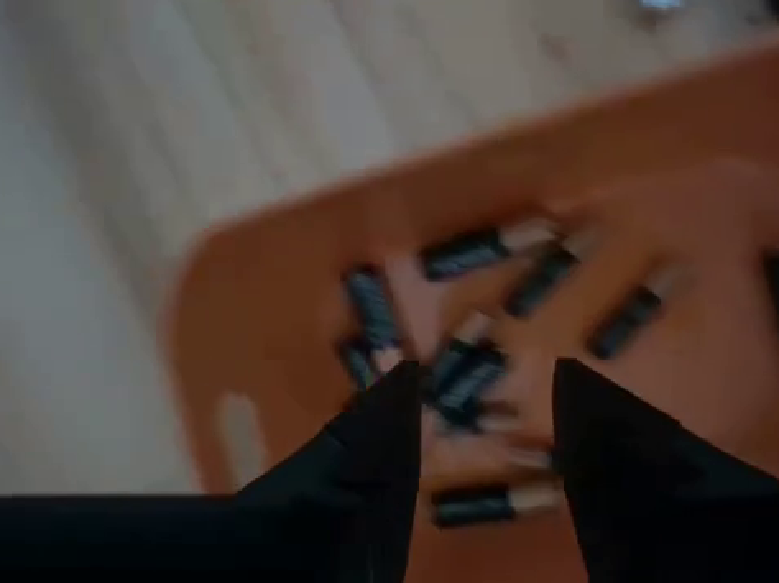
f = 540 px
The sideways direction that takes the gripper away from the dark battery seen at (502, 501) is left.
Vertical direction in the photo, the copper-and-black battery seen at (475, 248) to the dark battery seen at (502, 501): down.
